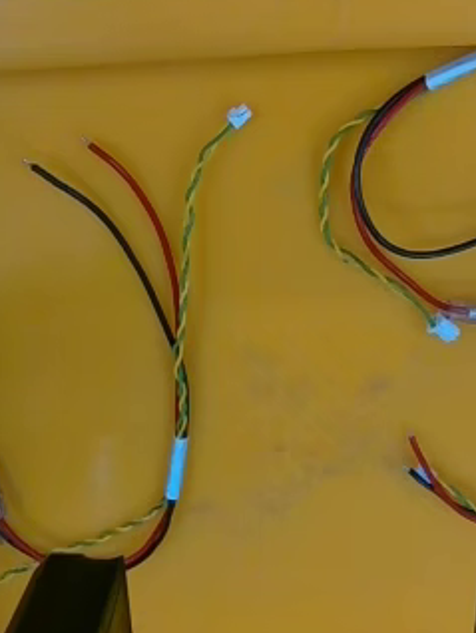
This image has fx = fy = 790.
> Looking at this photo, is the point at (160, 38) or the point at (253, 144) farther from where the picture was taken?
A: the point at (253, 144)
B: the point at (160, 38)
A
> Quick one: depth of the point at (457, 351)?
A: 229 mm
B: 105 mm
A
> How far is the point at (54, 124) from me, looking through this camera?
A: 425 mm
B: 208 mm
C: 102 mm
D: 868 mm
B
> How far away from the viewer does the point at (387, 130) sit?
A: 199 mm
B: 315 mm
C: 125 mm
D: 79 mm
A
